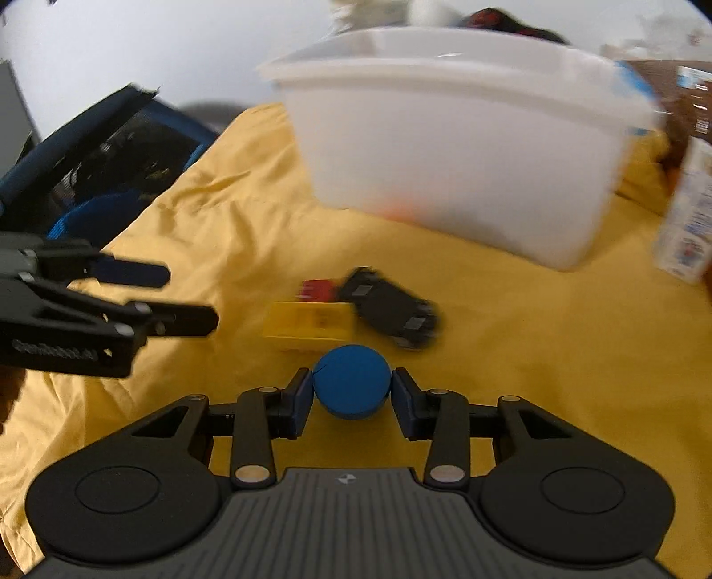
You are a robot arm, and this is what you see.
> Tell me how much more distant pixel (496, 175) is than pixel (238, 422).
Around 10.5 centimeters
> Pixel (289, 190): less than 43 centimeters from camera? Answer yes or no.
Yes
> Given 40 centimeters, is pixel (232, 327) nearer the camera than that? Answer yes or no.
Yes
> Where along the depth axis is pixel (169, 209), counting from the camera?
Around 31.3 centimeters
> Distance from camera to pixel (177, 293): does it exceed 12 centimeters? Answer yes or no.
Yes
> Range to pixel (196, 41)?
Around 62.8 centimeters
